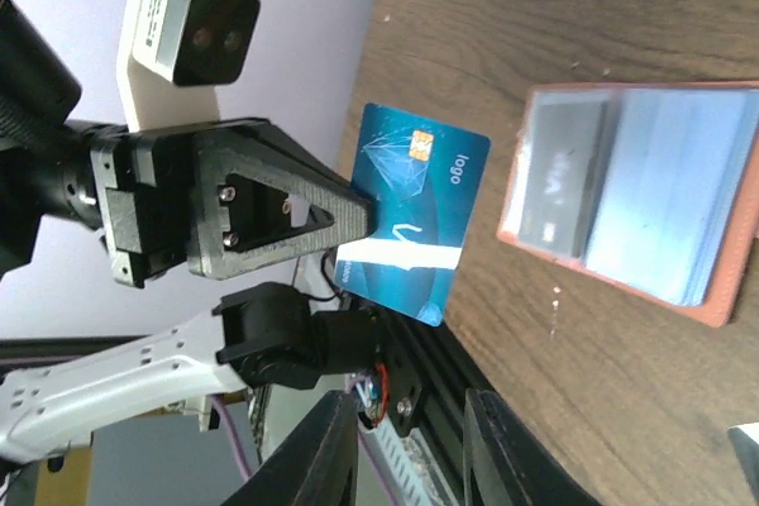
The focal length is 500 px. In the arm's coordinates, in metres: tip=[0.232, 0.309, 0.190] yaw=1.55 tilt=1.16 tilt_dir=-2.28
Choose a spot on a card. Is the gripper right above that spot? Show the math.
Card: at (418, 165)
Where the gripper would land: right of the picture
Error right in the picture ≈ -0.073 m
Error up in the picture ≈ 0.082 m
Picture right, in the arm's axes = (cos(yaw), sin(yaw)) = (cos(1.55), sin(1.55)) = (0.021, 1.000)
Picture up, in the arm's axes = (-sin(yaw), cos(yaw)) = (-1.000, 0.021)
Move = error right × picture right + error up × picture up = -0.073 × (0.021, 1.000) + 0.082 × (-1.000, 0.021) = (-0.084, -0.071) m
Goal = tip + move = (0.232, 0.309) + (-0.084, -0.071) = (0.148, 0.238) m
Length of the move = √((-0.084)² + (-0.071)²) = 0.110 m
Lined up (within 0.02 m)? 0.110 ≥ 0.02, so no
